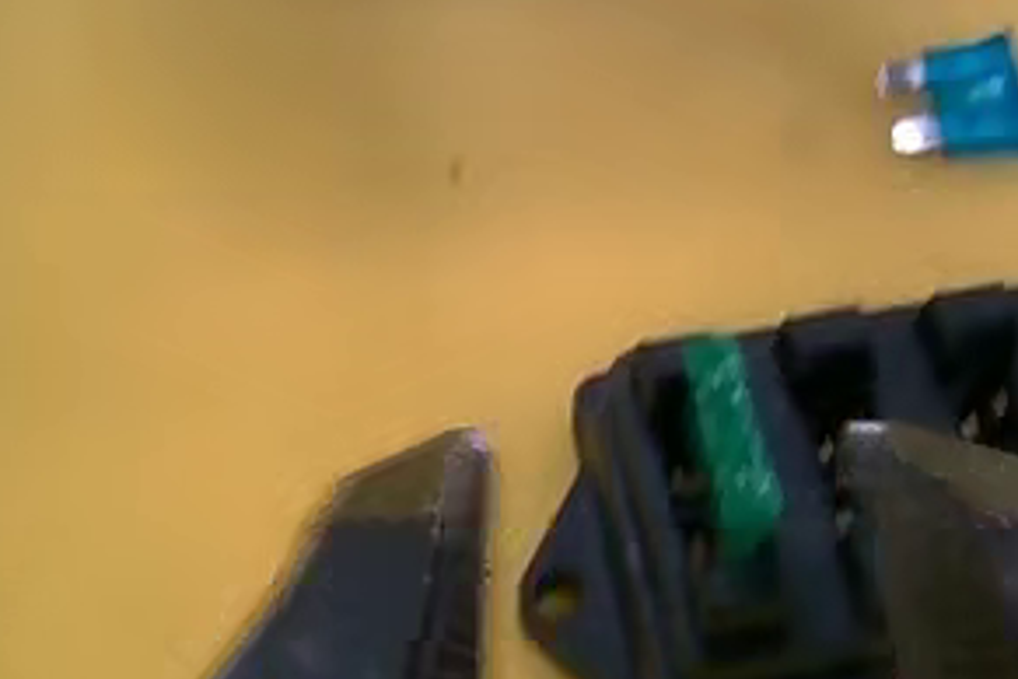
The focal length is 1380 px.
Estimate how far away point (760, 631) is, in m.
0.132
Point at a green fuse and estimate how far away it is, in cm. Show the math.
Pixel: (729, 446)
Opposite edges: (704, 338), (757, 545)
Apparent span = sqrt((757 - 704)**2 + (545 - 338)**2) = 214 px
Physical span ~ 2.1 cm
Depth = focal length * physical span / apparent span = 1380 * 2.1 / 214 = 13.5 cm
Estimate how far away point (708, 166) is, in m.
0.193
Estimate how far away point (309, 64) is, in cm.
20.1
